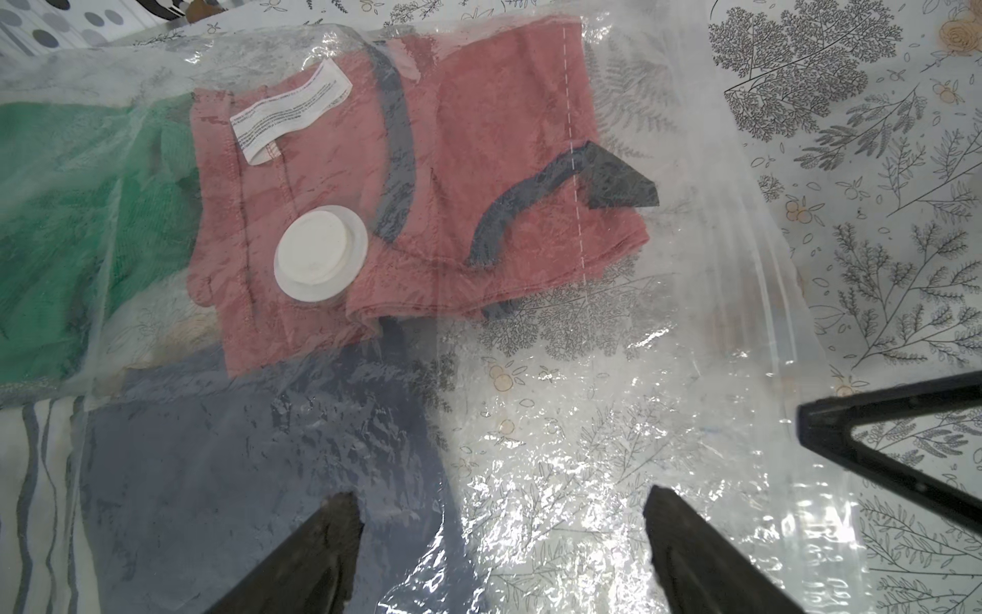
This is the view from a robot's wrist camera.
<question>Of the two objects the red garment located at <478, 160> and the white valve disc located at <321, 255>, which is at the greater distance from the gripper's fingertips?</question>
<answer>The red garment.</answer>
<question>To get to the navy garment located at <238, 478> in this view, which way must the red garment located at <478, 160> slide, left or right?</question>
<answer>Left.</answer>
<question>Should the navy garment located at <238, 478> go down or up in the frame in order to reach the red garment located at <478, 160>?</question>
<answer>Up.</answer>
